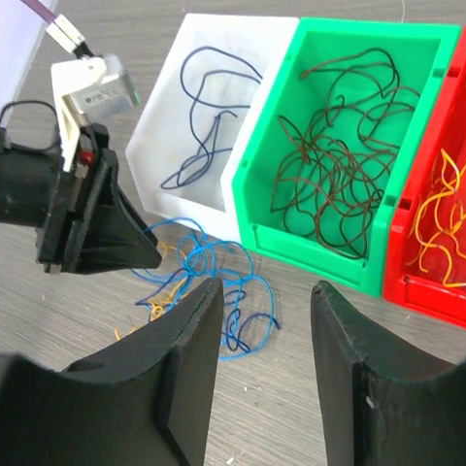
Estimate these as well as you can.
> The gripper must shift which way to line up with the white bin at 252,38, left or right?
left
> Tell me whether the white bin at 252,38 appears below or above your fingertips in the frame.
above
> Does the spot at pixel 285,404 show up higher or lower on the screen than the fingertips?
lower
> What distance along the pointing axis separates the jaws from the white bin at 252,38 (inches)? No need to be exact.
approx. 11 inches
